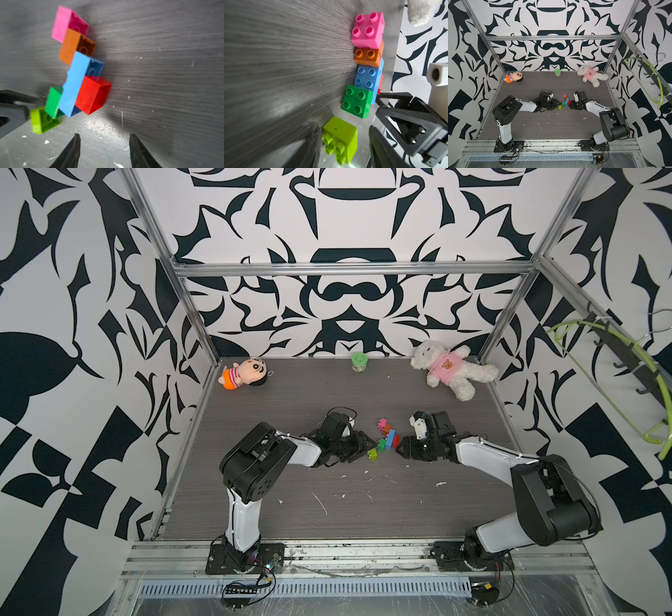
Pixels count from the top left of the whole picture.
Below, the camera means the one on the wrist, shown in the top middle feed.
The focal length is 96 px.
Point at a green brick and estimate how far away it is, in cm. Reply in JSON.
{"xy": [355, 102], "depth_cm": 11.4}
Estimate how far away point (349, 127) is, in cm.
9.7
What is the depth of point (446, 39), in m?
0.426
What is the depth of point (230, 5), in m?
0.038
